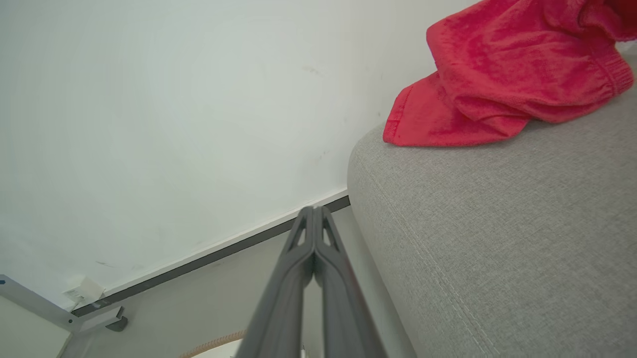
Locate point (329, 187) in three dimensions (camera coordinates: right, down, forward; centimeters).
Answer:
(3.6, -3.4, 78.3)

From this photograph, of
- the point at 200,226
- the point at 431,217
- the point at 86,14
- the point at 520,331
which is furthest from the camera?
the point at 200,226

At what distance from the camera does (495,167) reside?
0.231 m

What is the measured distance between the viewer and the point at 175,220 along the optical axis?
0.766 m

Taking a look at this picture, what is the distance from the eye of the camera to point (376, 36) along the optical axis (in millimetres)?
563

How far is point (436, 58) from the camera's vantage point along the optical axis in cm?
27.1

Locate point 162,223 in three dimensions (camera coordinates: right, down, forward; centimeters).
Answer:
(-49.6, 8.0, 76.3)

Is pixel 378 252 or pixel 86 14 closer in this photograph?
pixel 378 252

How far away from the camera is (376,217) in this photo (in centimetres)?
32.3

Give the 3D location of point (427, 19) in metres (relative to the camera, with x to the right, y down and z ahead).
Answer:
(0.257, -0.422, 0.554)

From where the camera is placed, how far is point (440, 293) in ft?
0.672

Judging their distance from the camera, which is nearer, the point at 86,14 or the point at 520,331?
the point at 520,331

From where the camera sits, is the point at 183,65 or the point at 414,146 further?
the point at 183,65

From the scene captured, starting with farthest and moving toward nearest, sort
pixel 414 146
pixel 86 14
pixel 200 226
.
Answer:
pixel 200 226 > pixel 86 14 > pixel 414 146

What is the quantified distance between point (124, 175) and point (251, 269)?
45.5cm

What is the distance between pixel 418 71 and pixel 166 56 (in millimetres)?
606

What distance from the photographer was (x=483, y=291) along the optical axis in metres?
0.177

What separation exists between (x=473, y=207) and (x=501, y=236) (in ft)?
0.122

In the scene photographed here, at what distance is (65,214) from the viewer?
694 mm

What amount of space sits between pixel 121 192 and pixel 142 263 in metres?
0.304

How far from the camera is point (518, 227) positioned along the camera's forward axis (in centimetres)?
18.6

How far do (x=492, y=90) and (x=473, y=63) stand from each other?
0.042 m

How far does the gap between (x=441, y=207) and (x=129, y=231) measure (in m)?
0.903
